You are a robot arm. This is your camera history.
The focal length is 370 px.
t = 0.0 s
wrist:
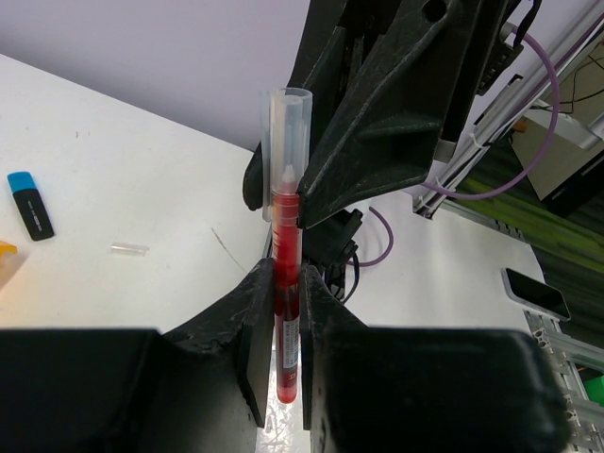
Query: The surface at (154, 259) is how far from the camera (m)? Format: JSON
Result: {"answer_m": 0.49}
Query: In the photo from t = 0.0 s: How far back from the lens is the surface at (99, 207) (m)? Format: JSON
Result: {"answer_m": 0.51}
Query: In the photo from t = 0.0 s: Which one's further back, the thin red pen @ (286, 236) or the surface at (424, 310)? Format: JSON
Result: {"answer": "surface at (424, 310)"}
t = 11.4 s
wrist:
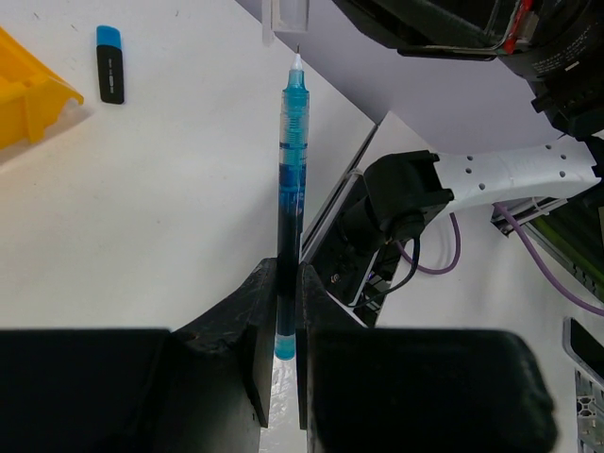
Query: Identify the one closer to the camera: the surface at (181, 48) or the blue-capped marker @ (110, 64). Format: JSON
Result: {"answer": "blue-capped marker @ (110, 64)"}
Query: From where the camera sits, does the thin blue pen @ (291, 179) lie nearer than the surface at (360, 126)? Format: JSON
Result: {"answer": true}
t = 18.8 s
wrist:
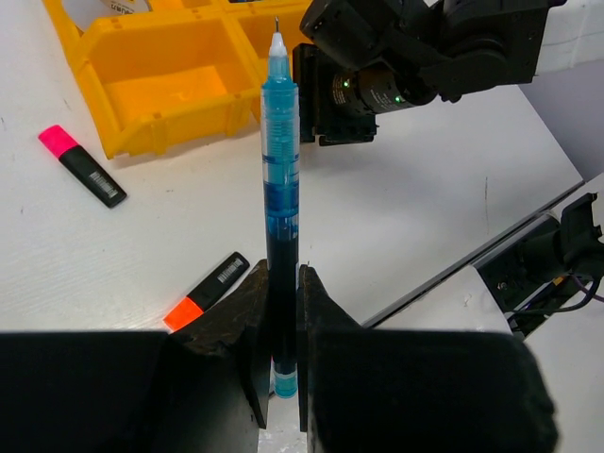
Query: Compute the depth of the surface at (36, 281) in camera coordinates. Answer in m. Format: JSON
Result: {"answer_m": 0.35}
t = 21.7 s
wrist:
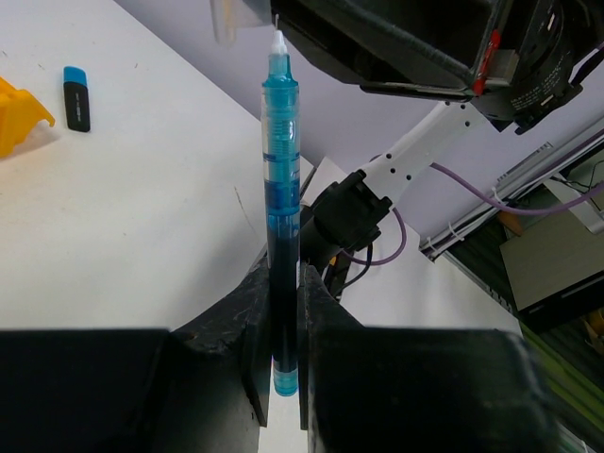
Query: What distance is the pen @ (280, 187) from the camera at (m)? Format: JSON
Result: {"answer_m": 0.10}
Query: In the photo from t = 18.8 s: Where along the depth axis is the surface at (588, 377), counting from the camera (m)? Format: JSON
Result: {"answer_m": 0.52}
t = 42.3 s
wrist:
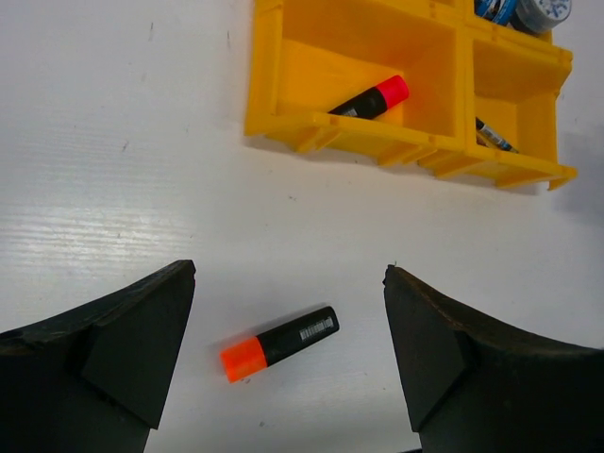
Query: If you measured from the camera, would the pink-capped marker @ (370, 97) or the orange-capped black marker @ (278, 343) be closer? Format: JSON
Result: {"answer": "orange-capped black marker"}
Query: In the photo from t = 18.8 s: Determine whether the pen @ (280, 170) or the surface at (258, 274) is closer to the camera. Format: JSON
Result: {"answer": "pen @ (280, 170)"}
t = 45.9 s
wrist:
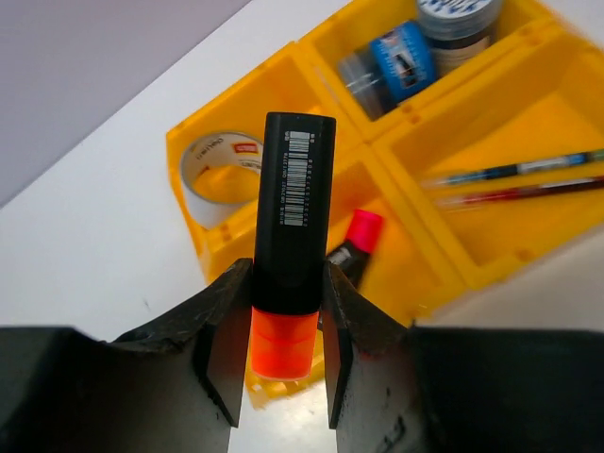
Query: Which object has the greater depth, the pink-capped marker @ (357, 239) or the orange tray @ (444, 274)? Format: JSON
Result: {"answer": "pink-capped marker"}
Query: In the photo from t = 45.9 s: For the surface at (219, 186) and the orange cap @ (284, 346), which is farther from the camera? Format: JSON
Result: {"answer": "surface at (219, 186)"}
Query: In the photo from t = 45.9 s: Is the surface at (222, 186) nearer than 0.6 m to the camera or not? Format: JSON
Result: {"answer": true}
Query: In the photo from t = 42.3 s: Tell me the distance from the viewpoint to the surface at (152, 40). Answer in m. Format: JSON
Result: {"answer_m": 0.31}
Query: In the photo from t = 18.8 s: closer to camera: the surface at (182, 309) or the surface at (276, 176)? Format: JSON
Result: {"answer": "surface at (276, 176)"}
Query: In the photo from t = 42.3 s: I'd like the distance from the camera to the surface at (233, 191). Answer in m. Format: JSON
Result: {"answer_m": 0.32}
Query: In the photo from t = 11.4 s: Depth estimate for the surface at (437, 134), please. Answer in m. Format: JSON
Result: {"answer_m": 0.66}
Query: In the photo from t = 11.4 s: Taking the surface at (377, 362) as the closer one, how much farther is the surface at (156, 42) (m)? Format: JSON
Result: {"answer_m": 0.46}
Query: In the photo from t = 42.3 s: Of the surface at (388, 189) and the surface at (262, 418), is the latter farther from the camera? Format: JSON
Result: {"answer": false}
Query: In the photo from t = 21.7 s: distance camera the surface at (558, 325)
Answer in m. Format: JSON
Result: {"answer_m": 3.02}
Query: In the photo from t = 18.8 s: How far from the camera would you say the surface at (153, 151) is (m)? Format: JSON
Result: {"answer_m": 0.42}
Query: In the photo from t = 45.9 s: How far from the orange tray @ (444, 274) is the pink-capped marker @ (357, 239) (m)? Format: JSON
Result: {"answer_m": 0.09}
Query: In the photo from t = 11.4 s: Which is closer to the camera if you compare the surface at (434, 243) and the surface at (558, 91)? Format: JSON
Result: {"answer": "surface at (558, 91)"}
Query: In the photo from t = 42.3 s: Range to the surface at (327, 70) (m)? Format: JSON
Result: {"answer_m": 0.36}
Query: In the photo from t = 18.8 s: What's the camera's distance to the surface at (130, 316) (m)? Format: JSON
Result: {"answer_m": 0.37}
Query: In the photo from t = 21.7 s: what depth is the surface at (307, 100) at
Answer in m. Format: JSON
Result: {"answer_m": 0.72}
